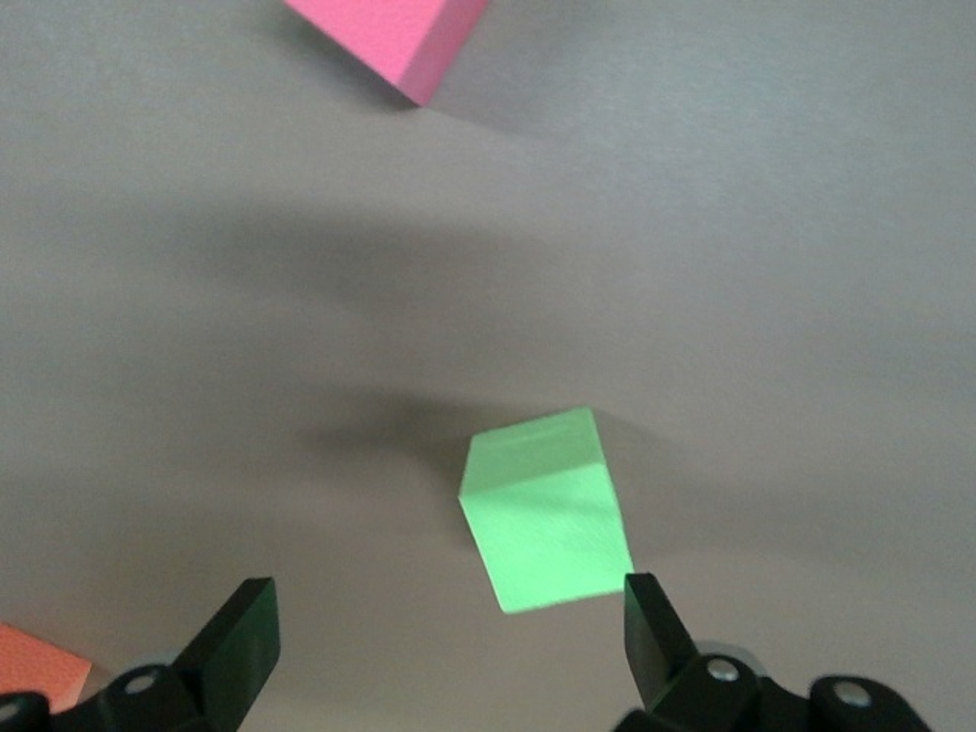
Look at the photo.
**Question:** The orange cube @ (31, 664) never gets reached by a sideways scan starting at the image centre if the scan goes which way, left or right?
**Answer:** Right

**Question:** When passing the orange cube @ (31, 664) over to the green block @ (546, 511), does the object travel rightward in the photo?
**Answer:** Yes

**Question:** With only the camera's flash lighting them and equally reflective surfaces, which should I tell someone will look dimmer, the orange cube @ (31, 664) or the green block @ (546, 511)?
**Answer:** The orange cube

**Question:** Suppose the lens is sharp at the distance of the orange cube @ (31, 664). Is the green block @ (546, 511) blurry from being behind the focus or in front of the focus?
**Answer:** In front of the focus

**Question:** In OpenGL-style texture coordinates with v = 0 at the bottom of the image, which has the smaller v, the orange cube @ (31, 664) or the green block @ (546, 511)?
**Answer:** The orange cube

